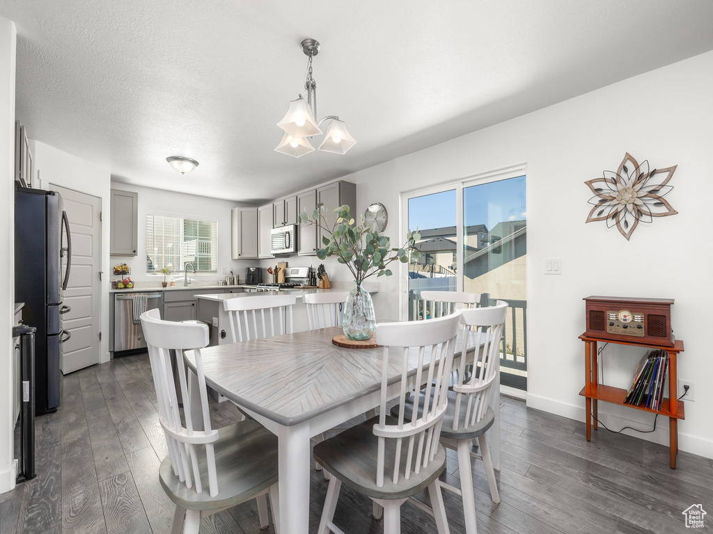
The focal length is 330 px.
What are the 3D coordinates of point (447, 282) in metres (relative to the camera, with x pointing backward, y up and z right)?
(-3.44, -0.17, 0.96)

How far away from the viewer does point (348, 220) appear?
1.70 meters

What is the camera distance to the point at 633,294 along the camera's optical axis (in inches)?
87.4

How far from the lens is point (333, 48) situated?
6.28 feet

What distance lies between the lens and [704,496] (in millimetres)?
1604

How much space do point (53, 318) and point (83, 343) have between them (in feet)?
4.96

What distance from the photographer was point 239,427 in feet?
4.40

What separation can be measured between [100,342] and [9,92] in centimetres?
321

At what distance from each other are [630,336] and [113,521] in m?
2.95

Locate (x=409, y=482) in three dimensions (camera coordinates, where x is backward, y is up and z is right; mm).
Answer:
(-1008, -670, 163)

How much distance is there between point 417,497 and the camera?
5.25ft

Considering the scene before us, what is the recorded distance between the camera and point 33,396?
1.79 metres

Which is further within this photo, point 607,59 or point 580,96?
point 580,96

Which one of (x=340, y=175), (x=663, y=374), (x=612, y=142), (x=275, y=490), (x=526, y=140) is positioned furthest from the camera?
(x=340, y=175)

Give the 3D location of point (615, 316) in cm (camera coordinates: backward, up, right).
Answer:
(-209, -32, 167)

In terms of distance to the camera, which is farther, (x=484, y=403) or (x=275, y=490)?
(x=484, y=403)

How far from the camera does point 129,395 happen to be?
9.71 ft

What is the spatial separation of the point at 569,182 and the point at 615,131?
0.41m

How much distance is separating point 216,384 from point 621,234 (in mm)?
2669

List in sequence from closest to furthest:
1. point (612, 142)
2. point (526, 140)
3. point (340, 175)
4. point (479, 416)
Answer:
point (479, 416), point (612, 142), point (526, 140), point (340, 175)

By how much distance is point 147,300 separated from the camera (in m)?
4.44

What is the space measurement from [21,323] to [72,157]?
242cm

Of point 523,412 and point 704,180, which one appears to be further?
point 523,412
